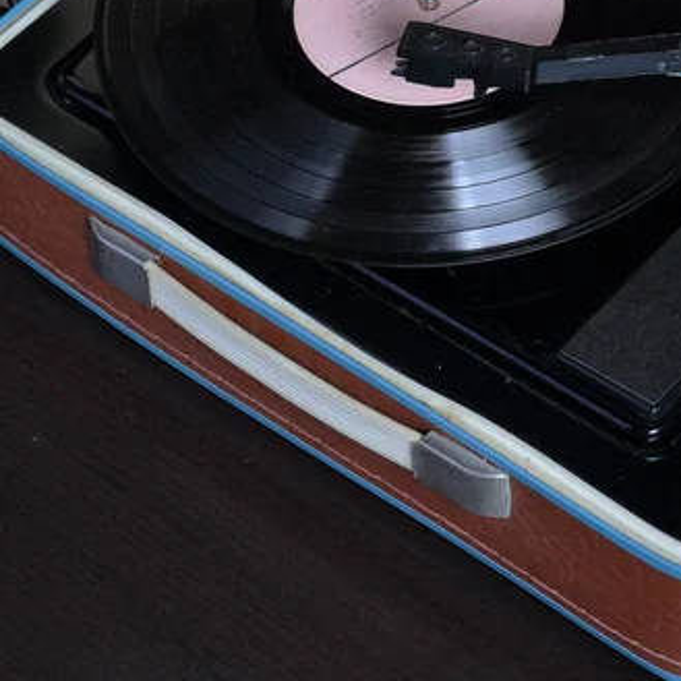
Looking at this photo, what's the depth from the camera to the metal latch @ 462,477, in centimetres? 103 centimetres.
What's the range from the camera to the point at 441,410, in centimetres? 102 centimetres.
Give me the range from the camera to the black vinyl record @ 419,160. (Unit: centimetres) 106 centimetres.
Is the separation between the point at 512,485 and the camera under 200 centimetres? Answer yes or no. Yes.
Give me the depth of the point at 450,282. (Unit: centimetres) 105 centimetres.
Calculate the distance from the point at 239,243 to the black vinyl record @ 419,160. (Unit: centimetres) 7 centimetres.
